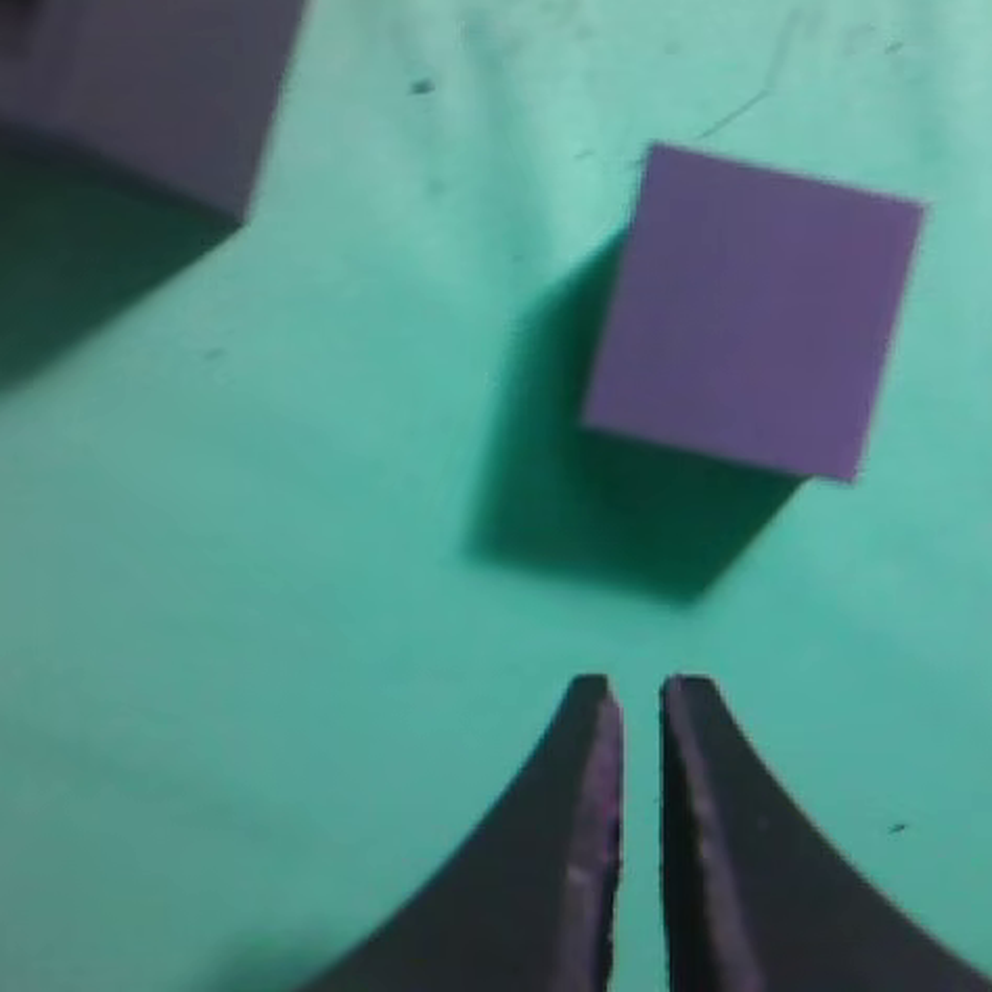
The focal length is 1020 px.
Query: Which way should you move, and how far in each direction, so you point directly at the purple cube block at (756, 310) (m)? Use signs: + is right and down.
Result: [0.025, -0.018]
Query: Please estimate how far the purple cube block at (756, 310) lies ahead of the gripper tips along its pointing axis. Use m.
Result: 0.084
